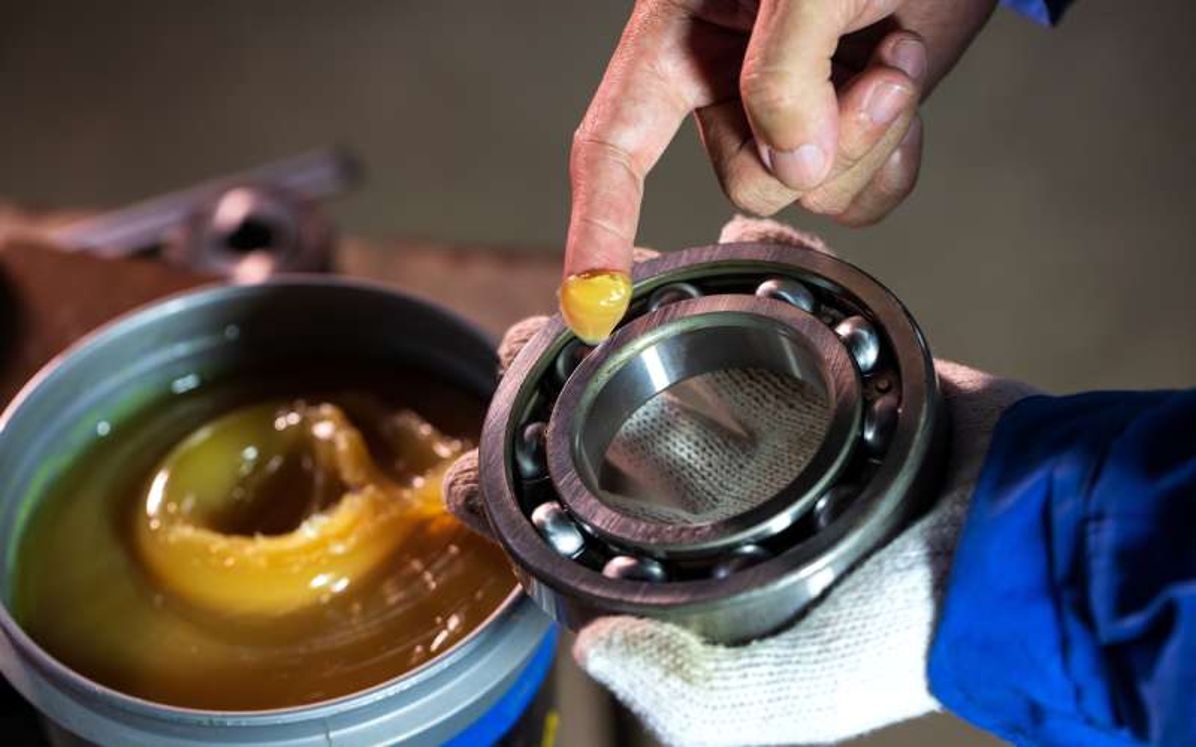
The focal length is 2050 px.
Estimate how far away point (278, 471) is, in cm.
63.6
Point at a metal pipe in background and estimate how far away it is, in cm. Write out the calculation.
Location: (199, 196)
Edge pixels: (53, 241), (355, 160)
Apparent span = sqrt((355 - 53)^2 + (241 - 160)^2) = 313 px
Physical span: about 14.1 cm
Depth = focal length * physical span / apparent span = 2050 * 14.1 / 313 = 92.3 cm
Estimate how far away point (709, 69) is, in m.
0.60
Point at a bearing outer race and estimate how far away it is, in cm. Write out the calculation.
Location: (763, 580)
Edge pixels: (516, 562), (933, 378)
Apparent span = sqrt((933 - 516)^2 + (562 - 378)^2) = 456 px
Physical span: about 11.1 cm
Depth = focal length * physical span / apparent span = 2050 * 11.1 / 456 = 49.9 cm
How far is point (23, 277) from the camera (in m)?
0.74
